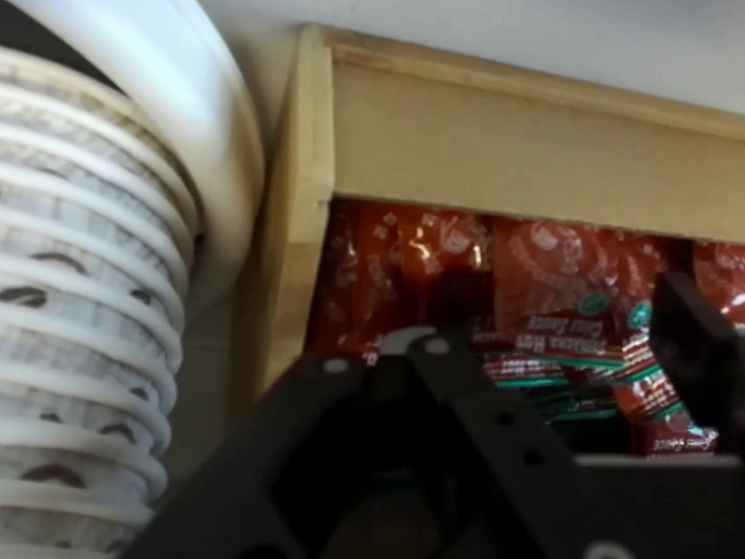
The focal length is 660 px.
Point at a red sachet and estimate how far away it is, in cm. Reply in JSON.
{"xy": [554, 258], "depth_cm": 16.4}
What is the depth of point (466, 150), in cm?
16.7
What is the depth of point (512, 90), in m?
0.184
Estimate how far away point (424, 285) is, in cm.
15.7
